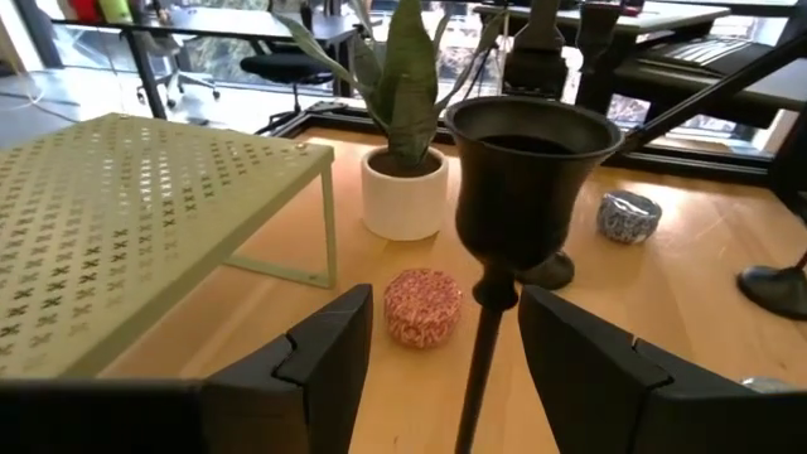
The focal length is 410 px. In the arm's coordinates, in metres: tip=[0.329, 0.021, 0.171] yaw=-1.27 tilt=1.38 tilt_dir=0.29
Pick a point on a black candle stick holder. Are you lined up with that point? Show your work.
Black candle stick holder: at (511, 208)
Where the gripper would land if it went straight down: (445, 302)
Gap right in the image ≈ 0.010 m
Gap up in the image ≈ -0.009 m, after correcting for the viewing angle (in raw pixels, the point is above the landing spot)
Image right, in the arm's axes = (cos(yaw), sin(yaw)) = (cos(-1.27), sin(-1.27)) = (0.296, -0.955)
Image up, in the arm's axes = (-sin(yaw), cos(yaw)) = (0.955, 0.296)
Move = gap right × image right + gap up × image up = 0.010 × (0.296, -0.955) + (-0.009) × (0.955, 0.296) = (-0.006, -0.012) m
Goal = tip + move = (0.329, 0.021) + (-0.006, -0.012) = (0.323, 0.009) m
Distance to move = √((-0.006)² + (-0.012)²) = 0.013 m
Lined up (within 0.02 m)? 0.013 < 0.02, so yes
